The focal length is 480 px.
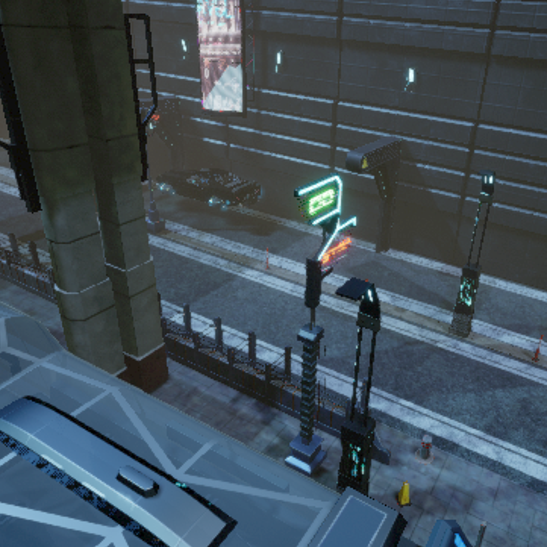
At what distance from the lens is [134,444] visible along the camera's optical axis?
7.81m

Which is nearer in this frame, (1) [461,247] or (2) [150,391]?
(2) [150,391]

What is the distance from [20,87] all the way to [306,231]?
49.5 ft

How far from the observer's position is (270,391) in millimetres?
12642

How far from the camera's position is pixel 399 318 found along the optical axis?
637 inches

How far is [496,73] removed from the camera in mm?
15756

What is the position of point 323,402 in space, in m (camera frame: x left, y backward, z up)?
(-1.20, -10.96, -2.87)

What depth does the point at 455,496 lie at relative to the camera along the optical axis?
33.3 feet

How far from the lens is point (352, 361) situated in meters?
14.3

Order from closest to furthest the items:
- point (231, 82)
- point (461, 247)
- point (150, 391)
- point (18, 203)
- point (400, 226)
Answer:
point (150, 391), point (461, 247), point (400, 226), point (231, 82), point (18, 203)

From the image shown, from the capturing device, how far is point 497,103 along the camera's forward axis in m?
16.1

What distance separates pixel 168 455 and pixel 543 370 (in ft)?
37.5

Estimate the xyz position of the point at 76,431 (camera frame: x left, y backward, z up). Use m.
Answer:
(2.17, -6.13, -1.79)

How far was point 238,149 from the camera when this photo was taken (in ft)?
78.9

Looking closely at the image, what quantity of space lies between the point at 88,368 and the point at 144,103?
15636 millimetres

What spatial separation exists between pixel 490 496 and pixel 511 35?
1409 cm

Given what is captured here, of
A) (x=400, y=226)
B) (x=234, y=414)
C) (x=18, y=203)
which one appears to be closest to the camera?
(x=234, y=414)

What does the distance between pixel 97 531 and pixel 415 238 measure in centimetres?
1737

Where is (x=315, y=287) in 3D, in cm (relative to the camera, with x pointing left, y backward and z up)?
(-84, -897, -24)

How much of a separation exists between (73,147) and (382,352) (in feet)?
32.1

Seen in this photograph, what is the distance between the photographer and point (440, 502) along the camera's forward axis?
33.0ft

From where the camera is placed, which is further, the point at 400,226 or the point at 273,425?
the point at 400,226

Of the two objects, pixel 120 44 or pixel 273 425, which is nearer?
pixel 120 44
